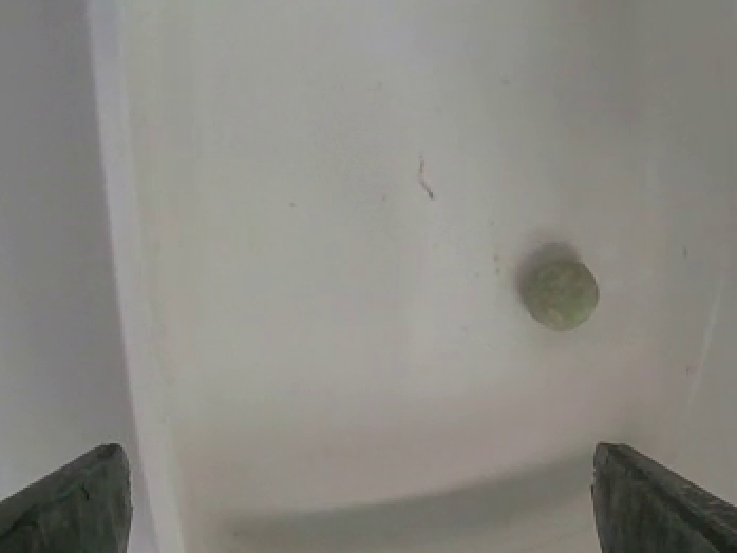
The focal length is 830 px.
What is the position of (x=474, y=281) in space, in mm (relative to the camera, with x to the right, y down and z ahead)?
(47, 3, 368)

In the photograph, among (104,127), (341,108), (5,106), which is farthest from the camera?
(341,108)

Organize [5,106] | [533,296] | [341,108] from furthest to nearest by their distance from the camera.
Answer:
[533,296]
[341,108]
[5,106]

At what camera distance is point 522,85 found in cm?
37.4

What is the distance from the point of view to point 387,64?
351mm

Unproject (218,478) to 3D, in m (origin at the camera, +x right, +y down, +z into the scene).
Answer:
(-0.061, 0.082, 0.328)

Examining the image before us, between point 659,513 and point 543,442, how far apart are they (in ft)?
0.910

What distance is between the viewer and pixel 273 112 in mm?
334

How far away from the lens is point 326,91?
34.2cm

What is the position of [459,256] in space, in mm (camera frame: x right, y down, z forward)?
(40, -8, 365)

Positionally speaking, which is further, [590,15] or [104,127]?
[590,15]

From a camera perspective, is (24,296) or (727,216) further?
(727,216)

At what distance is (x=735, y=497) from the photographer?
0.358 metres

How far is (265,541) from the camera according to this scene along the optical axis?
0.334 meters

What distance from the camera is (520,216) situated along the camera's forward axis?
0.375 m

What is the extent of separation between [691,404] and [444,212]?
15.2 centimetres

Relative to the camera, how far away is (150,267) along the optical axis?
317 millimetres

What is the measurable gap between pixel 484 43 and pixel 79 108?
0.172 m

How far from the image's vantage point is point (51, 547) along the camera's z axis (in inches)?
4.31

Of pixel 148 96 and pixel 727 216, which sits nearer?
pixel 148 96

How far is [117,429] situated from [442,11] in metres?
0.218

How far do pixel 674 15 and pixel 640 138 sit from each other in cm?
5.5

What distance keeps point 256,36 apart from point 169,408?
0.149 meters
